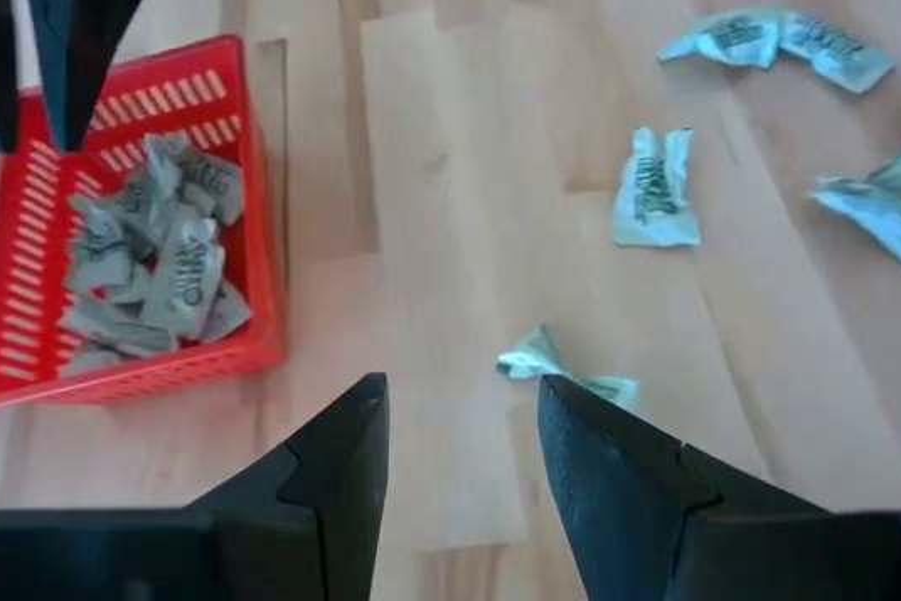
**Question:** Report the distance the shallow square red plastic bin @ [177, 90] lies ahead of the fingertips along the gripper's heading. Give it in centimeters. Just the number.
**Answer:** 17.6

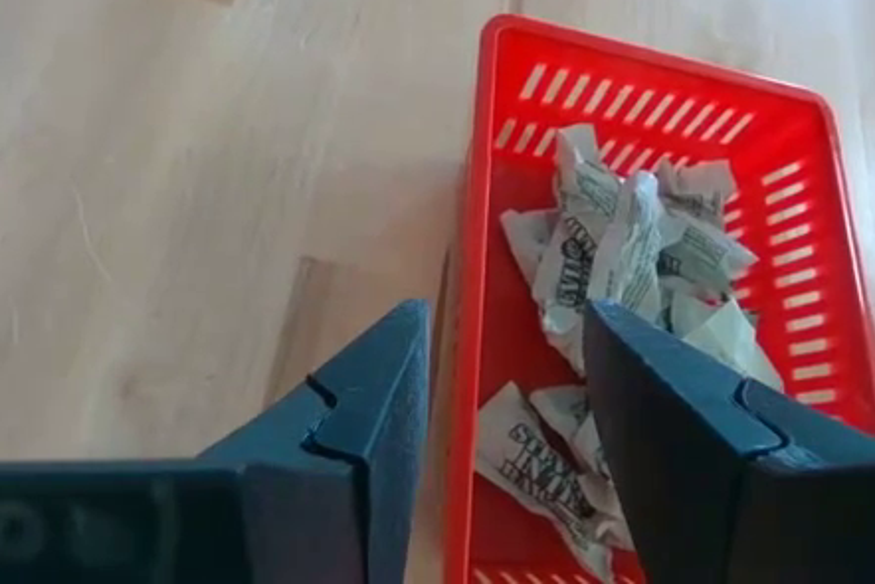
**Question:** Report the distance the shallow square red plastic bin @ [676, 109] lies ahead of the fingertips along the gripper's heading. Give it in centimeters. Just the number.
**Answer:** 10.3

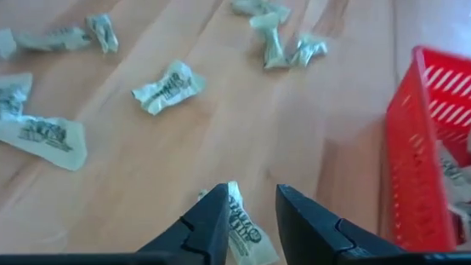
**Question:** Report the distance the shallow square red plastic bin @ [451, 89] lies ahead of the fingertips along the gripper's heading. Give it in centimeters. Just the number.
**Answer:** 11.4

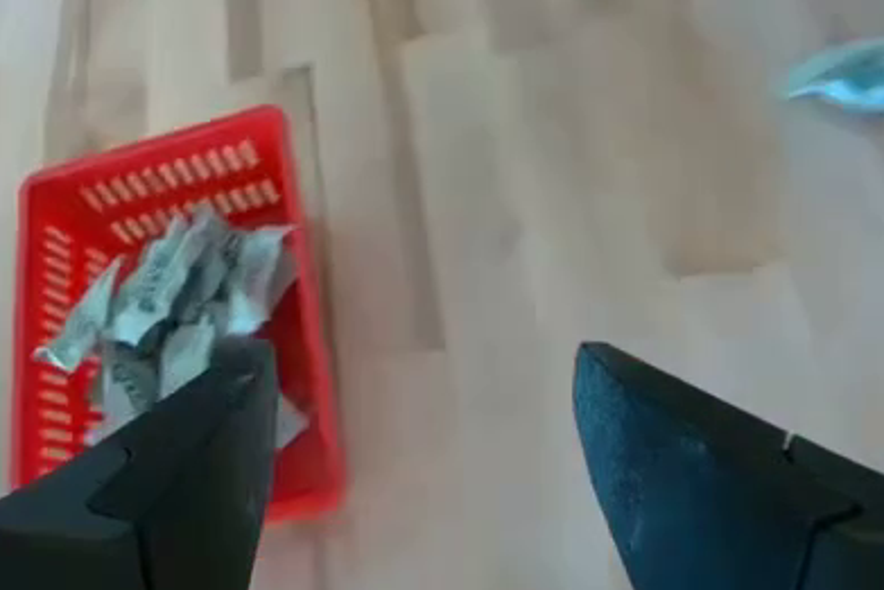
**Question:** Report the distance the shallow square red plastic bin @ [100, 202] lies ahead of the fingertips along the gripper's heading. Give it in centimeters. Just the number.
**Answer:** 19.7

